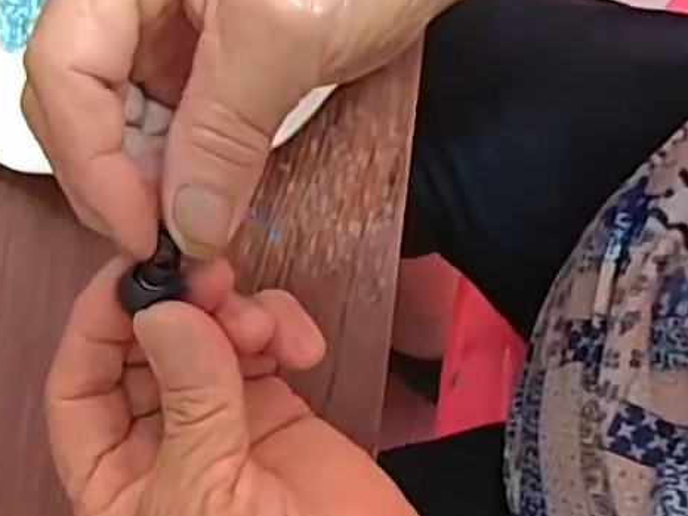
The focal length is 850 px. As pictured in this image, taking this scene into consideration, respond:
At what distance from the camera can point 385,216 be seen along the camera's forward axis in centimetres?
31.1

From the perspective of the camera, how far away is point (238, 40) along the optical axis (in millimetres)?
186

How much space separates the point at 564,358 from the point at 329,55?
0.218m

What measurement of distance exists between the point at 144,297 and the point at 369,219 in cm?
12.4

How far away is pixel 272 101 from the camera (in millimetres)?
194

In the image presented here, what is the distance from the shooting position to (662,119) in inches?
18.33

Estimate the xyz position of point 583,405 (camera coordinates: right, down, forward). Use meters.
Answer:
(0.093, 0.059, 0.346)

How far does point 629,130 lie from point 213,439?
0.335m

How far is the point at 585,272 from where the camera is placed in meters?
0.381

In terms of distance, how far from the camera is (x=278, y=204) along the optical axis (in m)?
0.311

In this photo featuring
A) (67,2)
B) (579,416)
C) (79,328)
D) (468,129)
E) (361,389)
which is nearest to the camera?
(67,2)

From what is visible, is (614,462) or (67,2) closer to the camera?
(67,2)

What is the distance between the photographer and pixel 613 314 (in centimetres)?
33.4

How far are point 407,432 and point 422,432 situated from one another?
0.014 meters

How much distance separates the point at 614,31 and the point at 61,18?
0.351 m

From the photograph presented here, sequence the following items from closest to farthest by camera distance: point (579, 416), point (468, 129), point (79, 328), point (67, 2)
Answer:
point (67, 2) < point (79, 328) < point (579, 416) < point (468, 129)

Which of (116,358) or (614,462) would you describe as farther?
(614,462)

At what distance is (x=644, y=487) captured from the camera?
0.304 metres

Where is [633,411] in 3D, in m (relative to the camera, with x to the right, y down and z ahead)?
(0.101, 0.055, 0.313)

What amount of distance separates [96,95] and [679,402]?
0.758ft

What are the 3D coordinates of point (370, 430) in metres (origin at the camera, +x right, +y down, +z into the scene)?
(0.009, 0.060, 0.292)

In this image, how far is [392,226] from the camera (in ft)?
1.014
